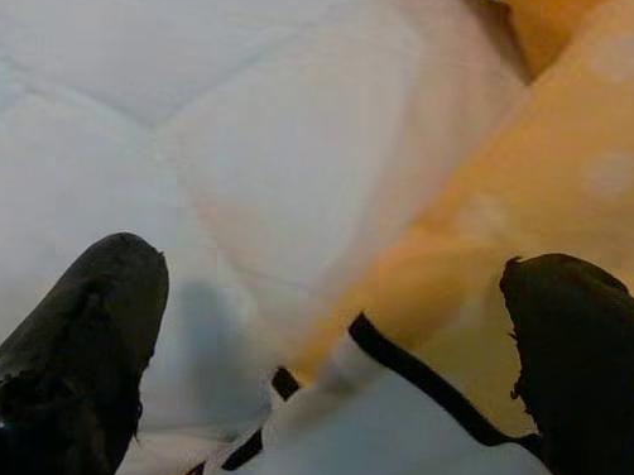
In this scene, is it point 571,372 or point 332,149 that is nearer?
point 571,372

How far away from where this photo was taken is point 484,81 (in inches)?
5.69

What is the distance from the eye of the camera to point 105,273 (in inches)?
3.16

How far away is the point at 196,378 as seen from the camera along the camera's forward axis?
0.14 m

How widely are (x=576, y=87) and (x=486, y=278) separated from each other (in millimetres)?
45

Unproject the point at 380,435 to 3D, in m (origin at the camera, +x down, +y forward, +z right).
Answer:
(0.051, 0.135, 0.016)

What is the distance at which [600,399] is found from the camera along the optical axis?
7.6cm

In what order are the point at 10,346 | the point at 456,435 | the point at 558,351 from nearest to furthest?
the point at 10,346 < the point at 558,351 < the point at 456,435

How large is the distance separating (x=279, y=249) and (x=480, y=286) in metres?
0.05

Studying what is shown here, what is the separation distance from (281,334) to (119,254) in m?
0.06

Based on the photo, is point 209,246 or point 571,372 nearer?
point 571,372

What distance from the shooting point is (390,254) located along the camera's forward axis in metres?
0.13

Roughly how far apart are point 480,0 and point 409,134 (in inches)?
1.86

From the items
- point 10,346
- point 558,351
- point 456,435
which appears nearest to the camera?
point 10,346

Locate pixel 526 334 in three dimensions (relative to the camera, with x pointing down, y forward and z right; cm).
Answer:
(1.8, 9.6, 3.9)

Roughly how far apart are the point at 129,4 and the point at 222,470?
0.14 meters

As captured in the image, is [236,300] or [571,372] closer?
[571,372]

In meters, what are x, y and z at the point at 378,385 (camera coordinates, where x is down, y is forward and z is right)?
(0.037, 0.129, 0.015)

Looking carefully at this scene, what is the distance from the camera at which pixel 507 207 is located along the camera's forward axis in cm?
11.4

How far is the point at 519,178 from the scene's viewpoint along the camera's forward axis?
0.11m

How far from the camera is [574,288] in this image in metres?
0.09

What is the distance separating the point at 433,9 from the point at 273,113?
0.192ft

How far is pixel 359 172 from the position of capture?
0.14 meters
